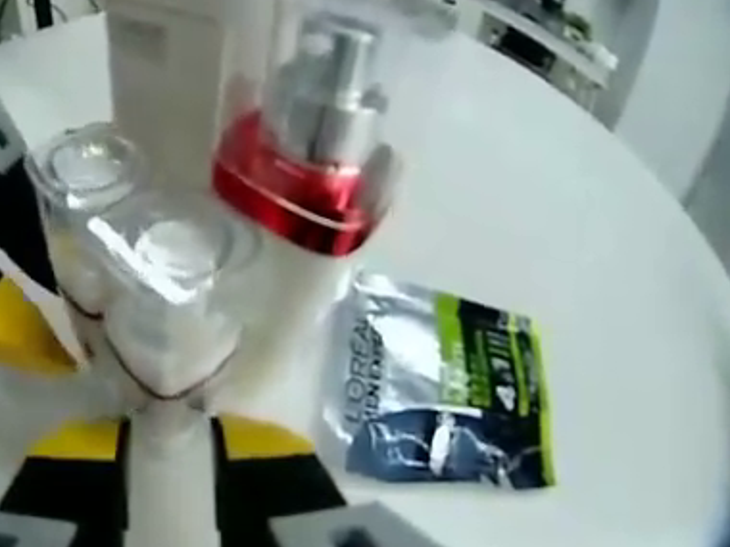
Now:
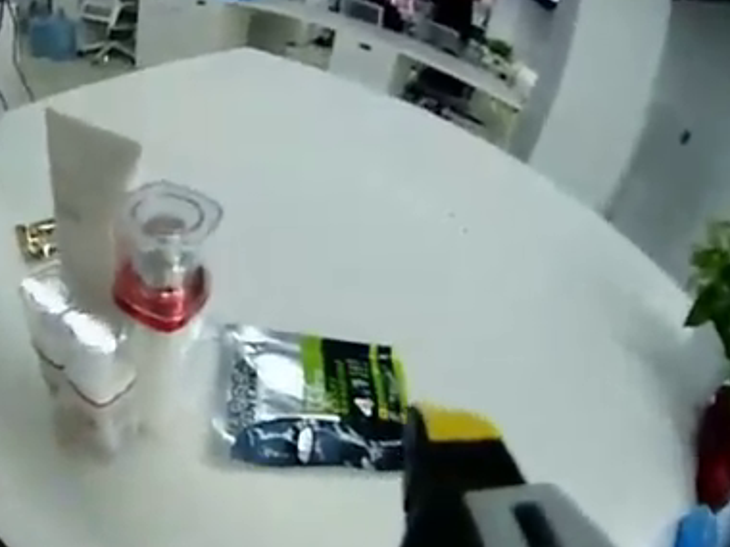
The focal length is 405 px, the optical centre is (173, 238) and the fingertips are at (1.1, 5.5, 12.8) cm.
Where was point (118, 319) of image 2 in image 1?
[218, 230]
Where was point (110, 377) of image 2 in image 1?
[188, 347]
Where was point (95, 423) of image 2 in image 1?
[152, 420]
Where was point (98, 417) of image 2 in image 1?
[161, 411]
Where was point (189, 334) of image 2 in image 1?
[350, 268]
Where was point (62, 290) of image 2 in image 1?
[108, 163]
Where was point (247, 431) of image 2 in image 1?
[369, 427]
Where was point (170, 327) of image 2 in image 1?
[333, 244]
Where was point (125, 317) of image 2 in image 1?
[236, 222]
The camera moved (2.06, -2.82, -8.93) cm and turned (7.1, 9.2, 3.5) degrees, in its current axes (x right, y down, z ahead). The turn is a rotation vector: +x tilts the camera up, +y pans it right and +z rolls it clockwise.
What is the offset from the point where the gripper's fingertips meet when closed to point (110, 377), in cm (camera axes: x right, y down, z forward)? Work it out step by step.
Same point in image 1: (188, 347)
Lens distortion: too large to triangulate
Depth by eye ≈ 17.4 cm
Right of the camera ≈ -2.8 cm
Down from the camera ≈ 6.3 cm
Offset = (right, down, depth) − fingertips = (-2.8, 6.3, 17.4) − (1.1, 5.5, 12.8) = (-3.9, 0.8, 4.6) cm
Between the fingers? no
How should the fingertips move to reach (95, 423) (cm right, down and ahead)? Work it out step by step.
Same point in image 1: (152, 420)
Lens distortion: too large to triangulate
Depth by eye ≈ 19.5 cm
Right of the camera ≈ -4.1 cm
Down from the camera ≈ 9.8 cm
Offset = (right, down, depth) − fingertips = (-4.1, 9.8, 19.5) − (1.1, 5.5, 12.8) = (-5.2, 4.3, 6.7) cm
Between the fingers? no
